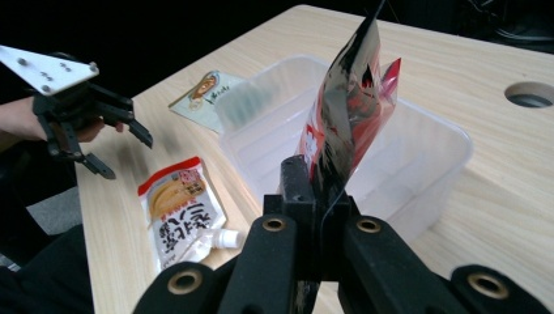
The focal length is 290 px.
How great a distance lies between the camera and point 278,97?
364 millimetres

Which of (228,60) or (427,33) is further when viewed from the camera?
(228,60)

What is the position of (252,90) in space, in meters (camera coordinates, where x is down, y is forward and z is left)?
(-0.079, 0.340, 0.029)

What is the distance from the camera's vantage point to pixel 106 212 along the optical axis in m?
0.384

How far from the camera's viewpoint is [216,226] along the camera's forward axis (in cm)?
30.7

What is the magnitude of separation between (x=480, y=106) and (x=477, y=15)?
153.4cm

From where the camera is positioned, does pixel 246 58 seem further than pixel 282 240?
Yes

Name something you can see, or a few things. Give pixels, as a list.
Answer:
- clear plastic bin (451, 140)

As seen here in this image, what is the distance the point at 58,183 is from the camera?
3.942 feet

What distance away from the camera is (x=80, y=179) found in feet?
1.482

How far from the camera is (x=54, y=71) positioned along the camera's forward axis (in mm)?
311

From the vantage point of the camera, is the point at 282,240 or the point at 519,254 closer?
the point at 282,240

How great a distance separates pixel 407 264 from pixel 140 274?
31.9cm

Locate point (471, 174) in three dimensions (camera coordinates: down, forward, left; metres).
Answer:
(0.017, 0.279, -0.192)

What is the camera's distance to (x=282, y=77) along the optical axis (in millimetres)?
354

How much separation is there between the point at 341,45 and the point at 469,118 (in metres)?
0.268

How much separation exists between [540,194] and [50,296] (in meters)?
0.555

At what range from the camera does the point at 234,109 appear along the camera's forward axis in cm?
33.9
